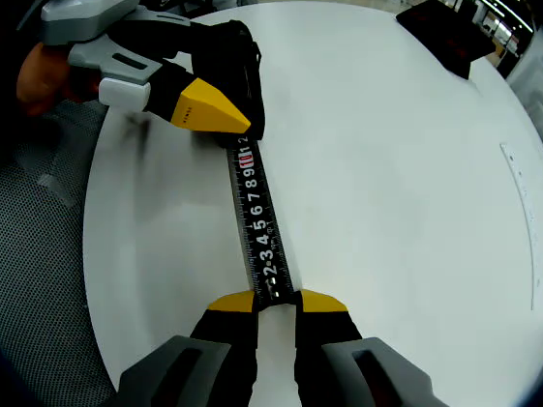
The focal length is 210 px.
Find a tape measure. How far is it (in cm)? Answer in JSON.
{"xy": [260, 238], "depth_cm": 11.6}
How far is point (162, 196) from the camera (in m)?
0.157
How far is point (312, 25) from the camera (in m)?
0.260
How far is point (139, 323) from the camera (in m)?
0.115
